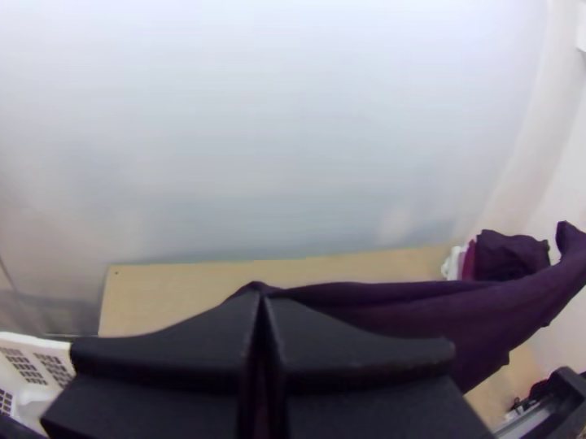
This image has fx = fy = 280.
Check whether the distance from the camera to point x=461, y=262 exceeds 1.1 m. Answer yes or no.
=> No.
Of the two, point x=129, y=202 and point x=42, y=115, which one is farther back?
=> Point x=129, y=202.
Point x=336, y=105 from point x=248, y=235, distance (m)?
=> Around 0.387 m.
the depth at point x=336, y=105 (m)?
=> Around 0.581 m.
